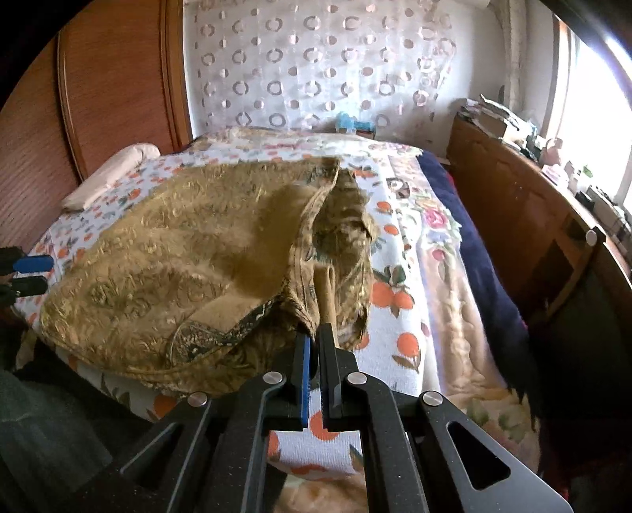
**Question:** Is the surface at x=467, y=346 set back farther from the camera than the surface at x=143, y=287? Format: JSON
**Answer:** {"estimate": true}

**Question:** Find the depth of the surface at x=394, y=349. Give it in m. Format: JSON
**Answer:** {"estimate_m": 0.18}

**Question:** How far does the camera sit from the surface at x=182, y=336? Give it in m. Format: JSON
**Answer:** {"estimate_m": 0.14}

